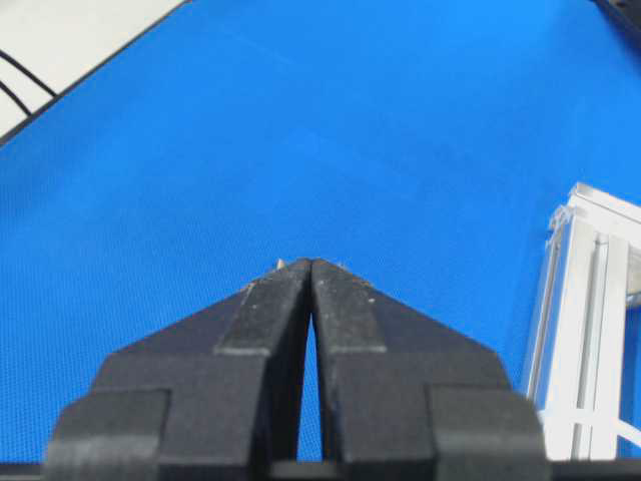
Along the camera's viewing axis, pixel (221, 244) is 11.3 inches out.
From the viewpoint of this photo, pixel (453, 86) is 16.0 inches away.
Looking through the camera, pixel (549, 122) is about 15.9 inches away.
From the lens, pixel (630, 404) is about 10.9 inches away.
In camera coordinates, pixel (283, 181) has a depth of 12.6 inches.
From pixel (221, 244) to pixel (283, 181) it is 2.1 inches.
The range from the camera to pixel (572, 279) is 11.2 inches.
Seen from the camera, pixel (210, 206) lies at a depth of 11.8 inches.
